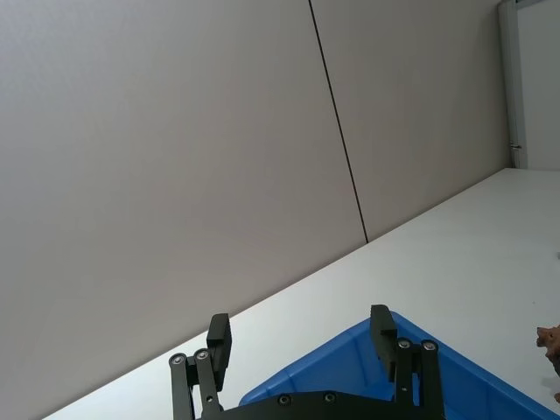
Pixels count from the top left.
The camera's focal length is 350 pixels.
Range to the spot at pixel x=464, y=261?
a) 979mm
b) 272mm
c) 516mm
c
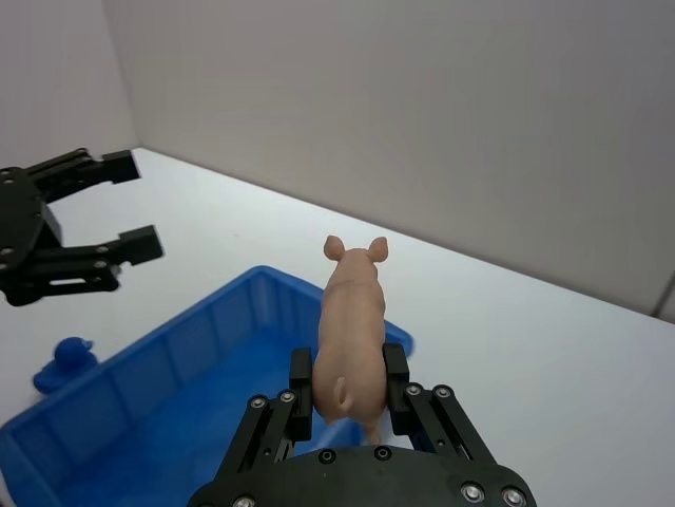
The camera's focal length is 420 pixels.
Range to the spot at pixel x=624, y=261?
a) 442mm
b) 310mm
a
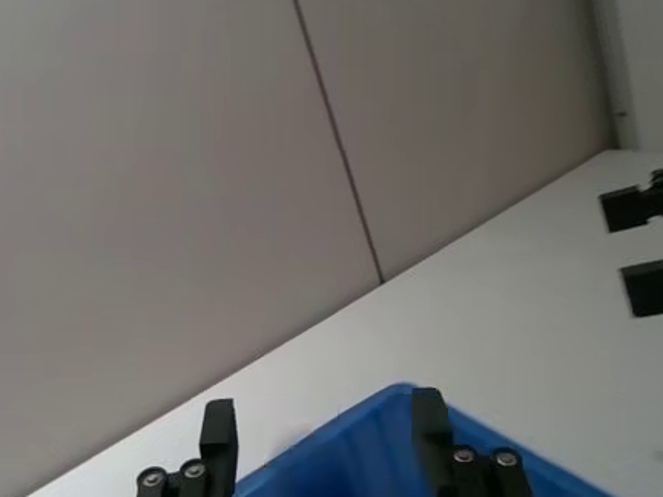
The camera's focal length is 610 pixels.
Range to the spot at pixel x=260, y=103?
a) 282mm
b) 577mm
b
